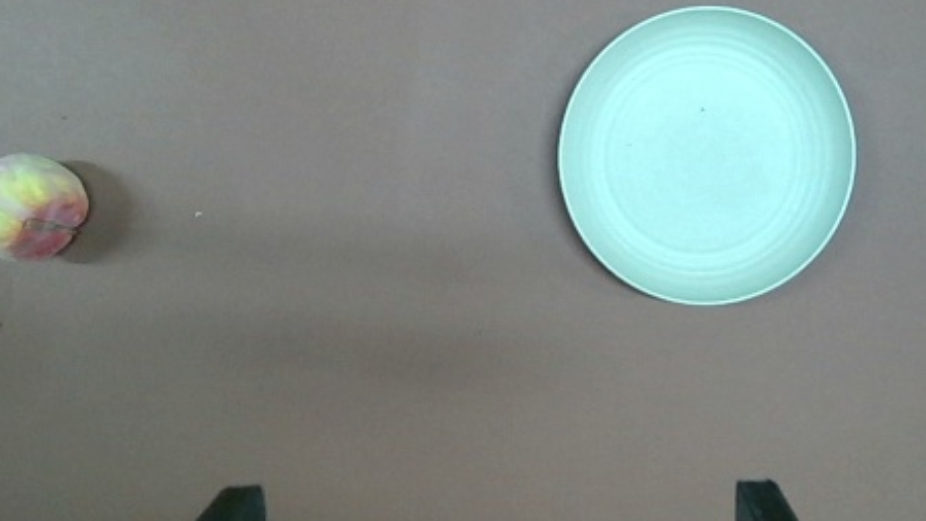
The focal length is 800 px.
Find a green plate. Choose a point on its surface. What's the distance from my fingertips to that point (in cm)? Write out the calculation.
Where the fingertips would meet: at (502, 497), depth ~ 16.4 cm
Green plate: at (706, 141), depth ~ 61.7 cm
Ahead = object depth - fingertip depth = 61.7 - 16.4 = 45.3 cm
Right of the fingertips ~ 12.9 cm
Down from the fingertips ~ -11.1 cm
Total distance = sqrt(ahead**2 + right**2 + down**2) = sqrt(45.3**2 + 12.9**2 + (-11.1)**2) = 48.4 cm
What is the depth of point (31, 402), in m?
0.628
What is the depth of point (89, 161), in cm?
61.8
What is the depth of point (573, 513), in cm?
63.7
